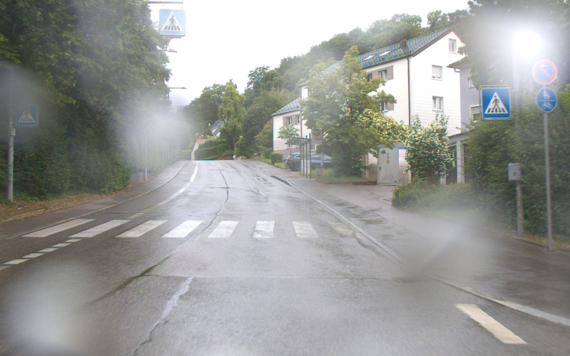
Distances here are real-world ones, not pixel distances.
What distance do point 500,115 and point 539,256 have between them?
3.34 metres

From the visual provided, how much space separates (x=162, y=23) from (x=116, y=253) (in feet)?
29.9

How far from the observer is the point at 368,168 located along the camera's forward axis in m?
42.4

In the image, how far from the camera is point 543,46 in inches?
1319

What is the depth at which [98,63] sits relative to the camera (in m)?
21.3

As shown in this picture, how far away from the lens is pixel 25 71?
60.9 ft

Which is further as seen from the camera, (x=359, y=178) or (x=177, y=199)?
(x=359, y=178)

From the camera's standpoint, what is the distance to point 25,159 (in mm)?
19111

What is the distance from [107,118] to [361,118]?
1017 inches

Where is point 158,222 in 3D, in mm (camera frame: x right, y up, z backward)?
(-3342, -1116, -16566)

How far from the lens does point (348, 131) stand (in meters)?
39.0

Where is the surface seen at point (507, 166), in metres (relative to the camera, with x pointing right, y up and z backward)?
(4.66, 0.23, -12.79)

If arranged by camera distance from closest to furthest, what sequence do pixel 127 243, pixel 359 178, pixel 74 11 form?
pixel 127 243
pixel 74 11
pixel 359 178

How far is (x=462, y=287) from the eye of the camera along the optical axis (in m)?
7.94

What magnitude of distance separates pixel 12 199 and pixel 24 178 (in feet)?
2.70

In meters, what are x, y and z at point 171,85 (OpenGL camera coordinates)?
(-7.18, 5.56, -39.40)

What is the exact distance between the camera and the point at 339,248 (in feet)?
38.6

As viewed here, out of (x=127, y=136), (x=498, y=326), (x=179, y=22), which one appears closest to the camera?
(x=498, y=326)

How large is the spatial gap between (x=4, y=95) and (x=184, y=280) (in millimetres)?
12566

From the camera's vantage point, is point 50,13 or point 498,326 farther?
point 50,13

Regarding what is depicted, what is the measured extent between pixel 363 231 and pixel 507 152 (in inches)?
147

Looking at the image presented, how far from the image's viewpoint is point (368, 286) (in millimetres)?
8137

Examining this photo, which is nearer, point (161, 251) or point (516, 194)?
point (161, 251)
